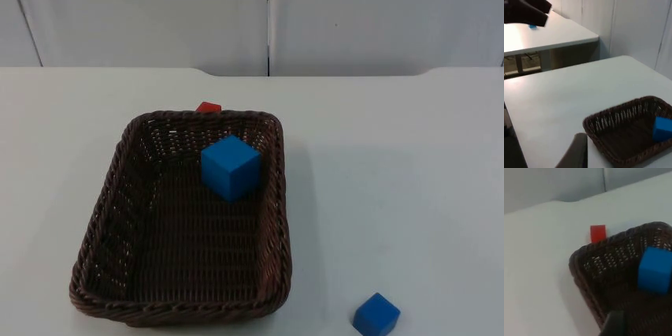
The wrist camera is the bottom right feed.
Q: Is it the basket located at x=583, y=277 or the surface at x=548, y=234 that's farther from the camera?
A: The surface at x=548, y=234
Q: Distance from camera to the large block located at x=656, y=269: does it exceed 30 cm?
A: Yes
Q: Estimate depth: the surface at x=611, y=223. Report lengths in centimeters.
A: About 72.4 cm
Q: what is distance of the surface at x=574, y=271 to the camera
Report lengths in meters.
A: About 0.552 m
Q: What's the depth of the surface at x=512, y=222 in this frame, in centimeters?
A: About 76.1 cm
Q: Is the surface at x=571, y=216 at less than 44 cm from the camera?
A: No
